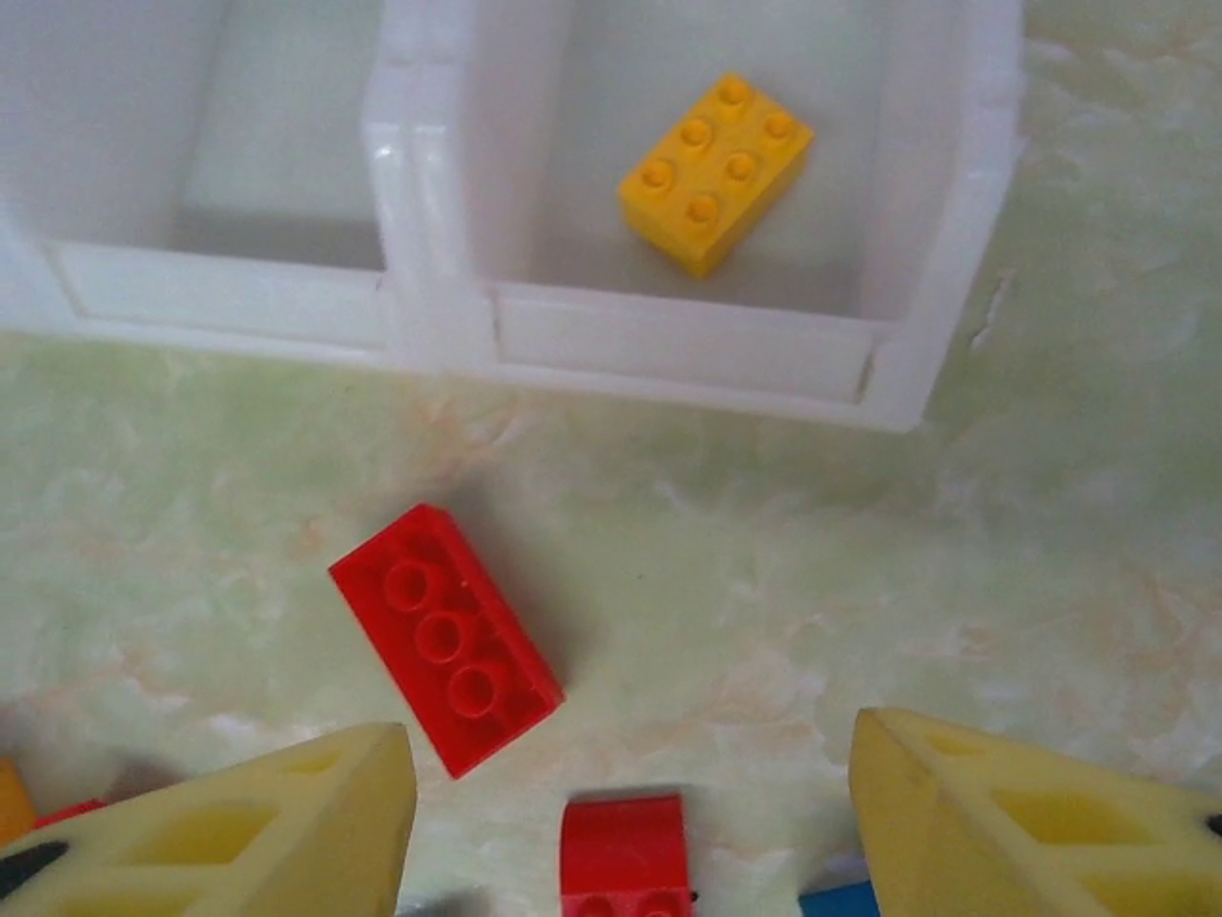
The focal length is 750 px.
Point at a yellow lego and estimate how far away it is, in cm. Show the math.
Pixel: (732, 157)
Edge pixels: (652, 241), (776, 106)
Size in the image = √((776 − 652)² + (241 − 106)²) = 183 px
Real size ≈ 5.0 cm
Distance = focal length × real size / size in the image = 750 × 5.0 / 183 = 20.5 cm
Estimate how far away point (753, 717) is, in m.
0.202
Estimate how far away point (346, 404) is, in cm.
22.9
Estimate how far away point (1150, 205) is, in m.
0.215
